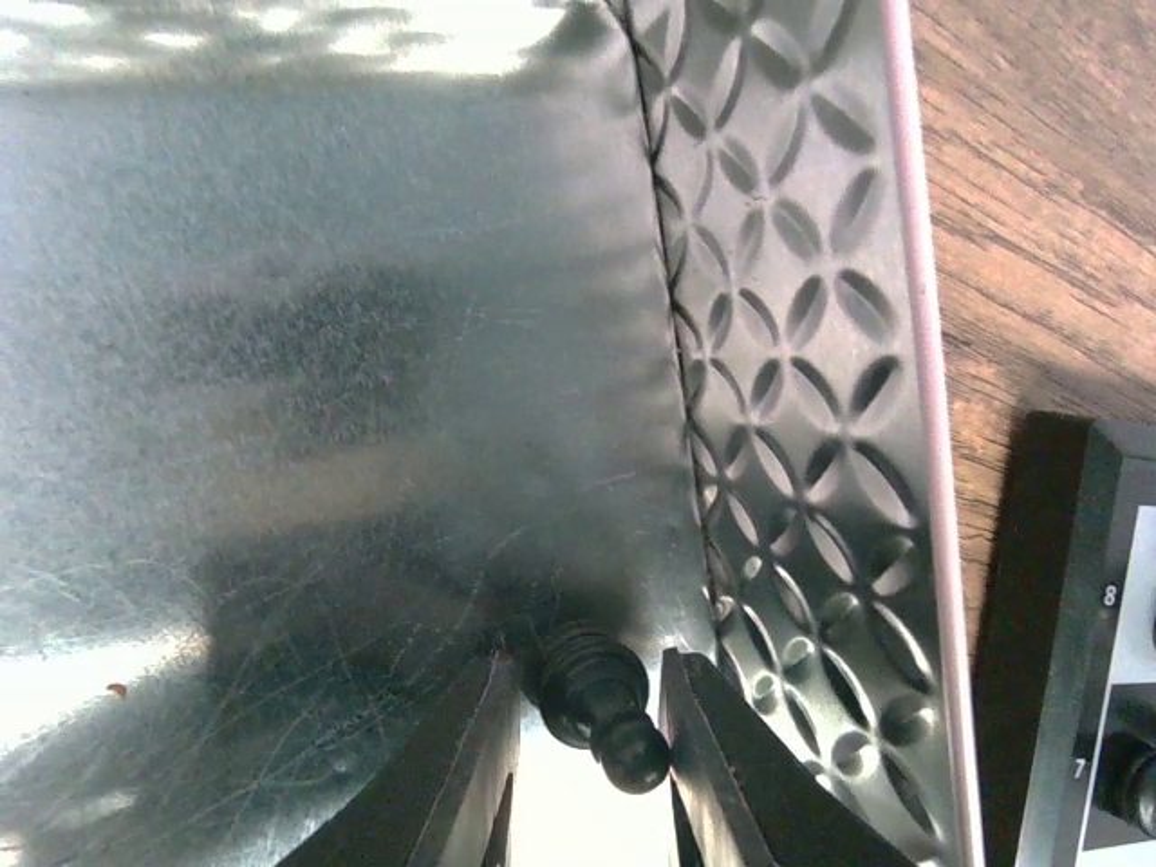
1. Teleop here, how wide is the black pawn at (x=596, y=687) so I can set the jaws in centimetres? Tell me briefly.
I'd say 1.4 cm.
